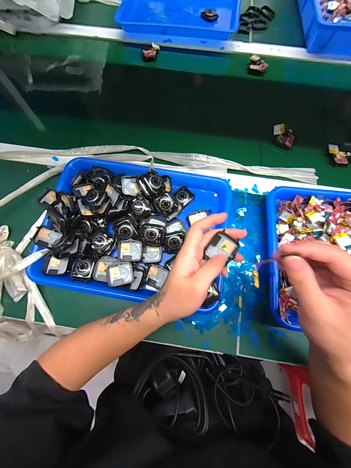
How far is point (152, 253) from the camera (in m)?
0.319
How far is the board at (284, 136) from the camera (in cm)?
40.4
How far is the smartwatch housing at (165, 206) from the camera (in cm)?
33.7
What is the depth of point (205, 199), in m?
0.300
